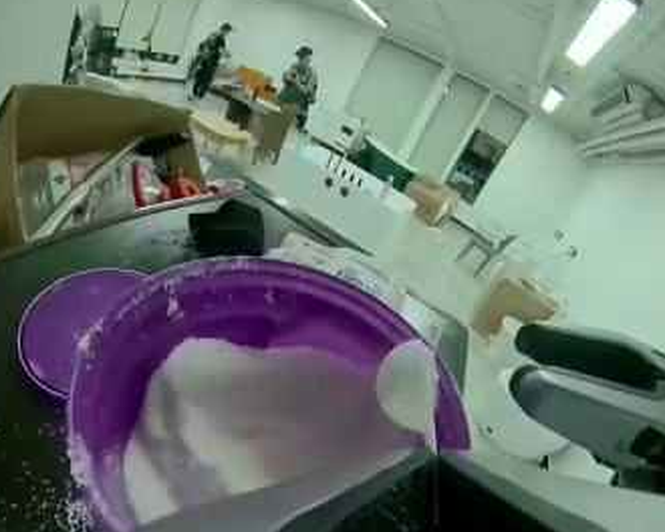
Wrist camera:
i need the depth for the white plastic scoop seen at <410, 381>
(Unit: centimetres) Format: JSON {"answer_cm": 13}
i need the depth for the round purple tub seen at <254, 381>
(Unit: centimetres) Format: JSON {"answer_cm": 18}
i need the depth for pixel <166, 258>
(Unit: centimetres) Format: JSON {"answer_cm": 40}
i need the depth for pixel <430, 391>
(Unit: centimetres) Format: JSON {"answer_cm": 12}
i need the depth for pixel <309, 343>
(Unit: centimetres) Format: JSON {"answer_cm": 20}
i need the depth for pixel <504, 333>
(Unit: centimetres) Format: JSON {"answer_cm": 213}
